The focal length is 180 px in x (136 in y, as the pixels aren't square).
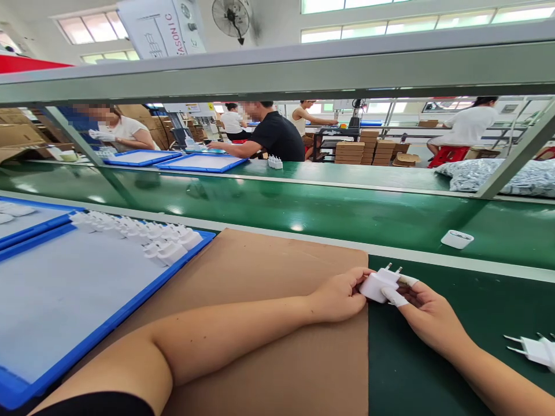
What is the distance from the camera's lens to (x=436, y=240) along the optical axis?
502mm

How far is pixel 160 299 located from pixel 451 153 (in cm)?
380.6

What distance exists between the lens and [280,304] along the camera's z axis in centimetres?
26.9

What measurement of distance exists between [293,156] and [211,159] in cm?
55.0

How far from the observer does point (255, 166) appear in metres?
1.130

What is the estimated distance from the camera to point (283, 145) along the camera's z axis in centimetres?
106.6

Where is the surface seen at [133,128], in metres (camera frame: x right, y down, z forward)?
(-1.115, -0.823, 1.574)

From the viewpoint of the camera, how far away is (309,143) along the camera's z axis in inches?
115.35

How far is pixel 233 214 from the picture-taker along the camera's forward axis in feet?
6.717

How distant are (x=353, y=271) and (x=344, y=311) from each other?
7.7 centimetres

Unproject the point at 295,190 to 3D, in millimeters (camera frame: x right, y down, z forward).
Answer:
(148, -185, 1428)

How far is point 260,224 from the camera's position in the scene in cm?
194.3

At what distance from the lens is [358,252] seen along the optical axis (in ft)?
1.320

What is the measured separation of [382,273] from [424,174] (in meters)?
0.853

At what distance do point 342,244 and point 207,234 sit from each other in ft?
1.115

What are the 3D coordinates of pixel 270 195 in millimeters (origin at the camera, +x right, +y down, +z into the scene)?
(-57, -141, 1599)

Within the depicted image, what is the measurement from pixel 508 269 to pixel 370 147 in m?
2.734

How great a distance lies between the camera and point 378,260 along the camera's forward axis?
0.377 meters
